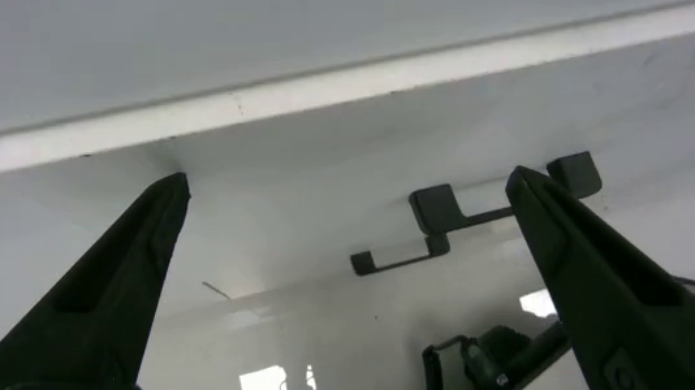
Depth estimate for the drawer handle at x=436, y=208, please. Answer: Roughly 21.0 centimeters.
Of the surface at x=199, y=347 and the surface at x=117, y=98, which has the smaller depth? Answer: The surface at x=117, y=98.
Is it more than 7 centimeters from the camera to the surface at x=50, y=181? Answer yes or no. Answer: Yes.
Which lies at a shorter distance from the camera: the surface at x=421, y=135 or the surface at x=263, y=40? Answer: The surface at x=263, y=40.
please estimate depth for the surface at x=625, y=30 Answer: Roughly 13.2 centimeters.
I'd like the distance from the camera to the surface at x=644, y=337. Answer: Roughly 7.8 centimeters.
